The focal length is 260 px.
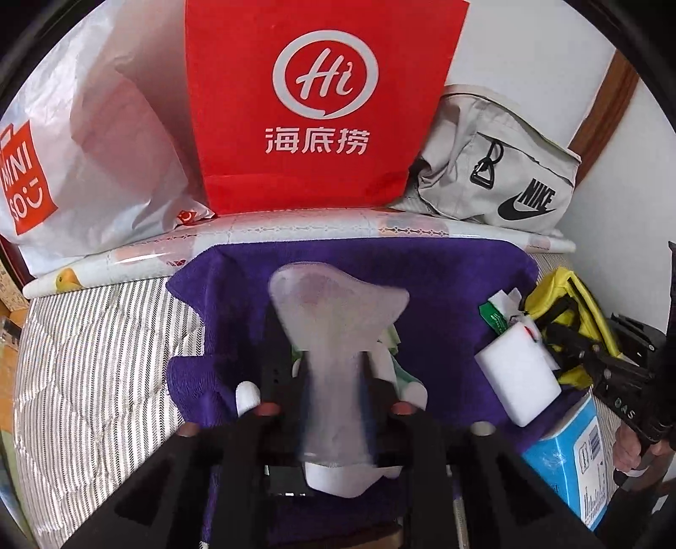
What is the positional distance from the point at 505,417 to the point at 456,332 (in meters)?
0.10

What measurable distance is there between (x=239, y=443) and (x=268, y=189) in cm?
23.6

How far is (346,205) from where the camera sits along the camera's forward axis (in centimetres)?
27.7

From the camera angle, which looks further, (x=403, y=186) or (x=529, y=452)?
(x=403, y=186)

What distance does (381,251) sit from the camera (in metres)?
0.22

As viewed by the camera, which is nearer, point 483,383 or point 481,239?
point 483,383

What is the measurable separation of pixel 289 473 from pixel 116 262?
220mm

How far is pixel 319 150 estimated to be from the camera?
0.22 m

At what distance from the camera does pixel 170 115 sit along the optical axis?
0.17m

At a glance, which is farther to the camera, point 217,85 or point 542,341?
point 542,341

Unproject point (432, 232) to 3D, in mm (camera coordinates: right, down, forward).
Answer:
(100, -62, 245)

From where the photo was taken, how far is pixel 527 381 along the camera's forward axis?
0.540 feet

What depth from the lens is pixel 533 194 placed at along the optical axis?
26.1 cm

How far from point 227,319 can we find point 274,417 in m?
0.11

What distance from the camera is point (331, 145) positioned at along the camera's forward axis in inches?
8.39

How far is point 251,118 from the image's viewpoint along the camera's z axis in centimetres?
17.4

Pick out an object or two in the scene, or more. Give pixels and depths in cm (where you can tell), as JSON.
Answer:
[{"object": "purple towel", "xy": [444, 287], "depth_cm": 24.4}, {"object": "white plastic bag", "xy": [85, 148]}, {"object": "white foam block", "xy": [516, 372], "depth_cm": 17.0}, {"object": "red paper bag", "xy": [313, 106], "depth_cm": 17.5}, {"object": "white mesh sleeve", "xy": [338, 304]}, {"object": "paper roll", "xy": [296, 232], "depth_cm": 21.2}]

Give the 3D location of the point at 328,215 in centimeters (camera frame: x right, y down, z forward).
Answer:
(-0.5, -7.2, 23.4)
